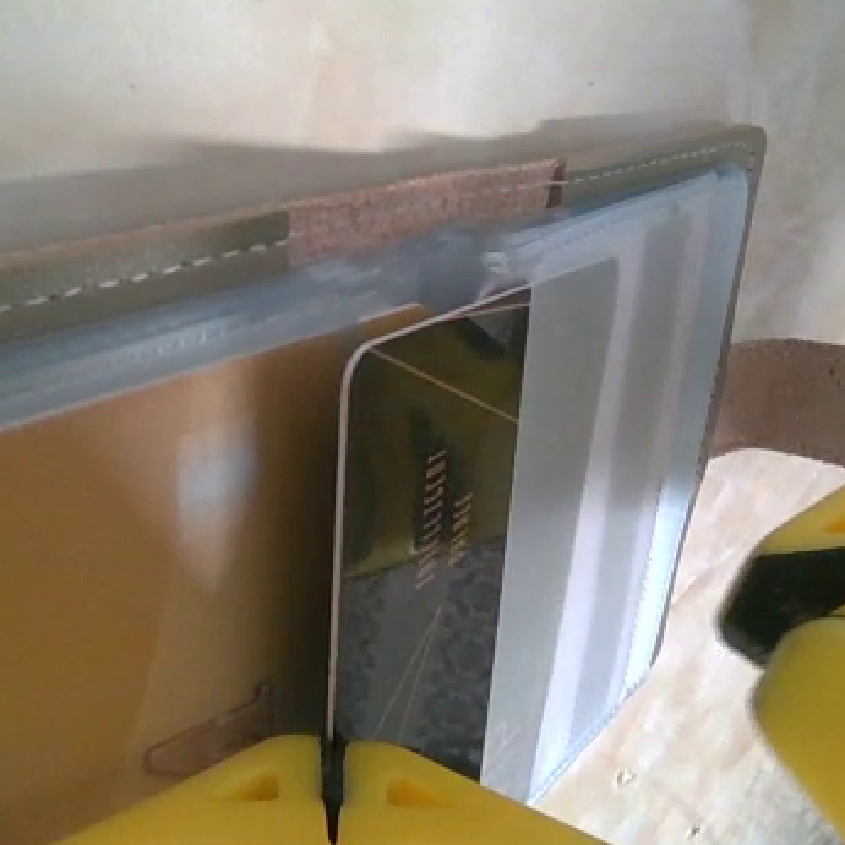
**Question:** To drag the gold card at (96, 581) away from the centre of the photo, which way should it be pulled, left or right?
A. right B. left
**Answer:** B

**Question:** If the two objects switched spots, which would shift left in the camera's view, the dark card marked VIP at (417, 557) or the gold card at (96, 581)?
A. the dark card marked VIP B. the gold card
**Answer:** A

